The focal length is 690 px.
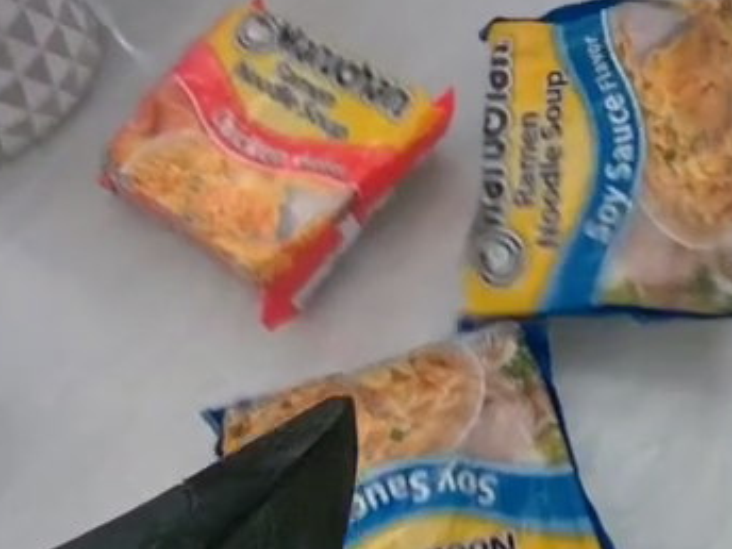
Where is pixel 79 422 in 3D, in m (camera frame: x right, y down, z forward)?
(-0.115, 0.061, 0.301)

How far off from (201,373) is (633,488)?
0.178 m

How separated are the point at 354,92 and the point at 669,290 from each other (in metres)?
0.159

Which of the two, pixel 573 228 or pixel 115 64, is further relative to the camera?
pixel 115 64

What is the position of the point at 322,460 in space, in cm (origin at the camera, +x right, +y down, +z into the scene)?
(-0.5, 2.4, 9.1)

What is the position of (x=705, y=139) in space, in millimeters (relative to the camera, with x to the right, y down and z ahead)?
(124, -50, 239)

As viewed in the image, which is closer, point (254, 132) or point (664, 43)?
point (664, 43)

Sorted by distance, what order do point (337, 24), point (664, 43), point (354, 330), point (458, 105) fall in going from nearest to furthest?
1. point (664, 43)
2. point (354, 330)
3. point (458, 105)
4. point (337, 24)

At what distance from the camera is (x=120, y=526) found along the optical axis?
0.225 feet

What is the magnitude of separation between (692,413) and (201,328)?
20.4 centimetres

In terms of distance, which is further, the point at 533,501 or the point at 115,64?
the point at 115,64

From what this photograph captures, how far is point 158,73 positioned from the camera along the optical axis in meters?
0.382

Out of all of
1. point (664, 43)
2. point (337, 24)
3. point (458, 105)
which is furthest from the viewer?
point (337, 24)

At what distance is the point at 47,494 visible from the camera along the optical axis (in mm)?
290

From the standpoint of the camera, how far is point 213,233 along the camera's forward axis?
287 millimetres

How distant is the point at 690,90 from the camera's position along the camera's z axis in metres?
0.243

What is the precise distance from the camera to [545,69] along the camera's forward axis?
0.875ft

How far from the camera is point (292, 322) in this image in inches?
11.73

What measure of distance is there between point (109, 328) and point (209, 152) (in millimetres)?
88

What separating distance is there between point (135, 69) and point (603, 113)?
250 mm

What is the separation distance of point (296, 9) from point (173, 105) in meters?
0.098

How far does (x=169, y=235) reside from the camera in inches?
13.15

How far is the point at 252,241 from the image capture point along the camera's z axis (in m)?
0.280
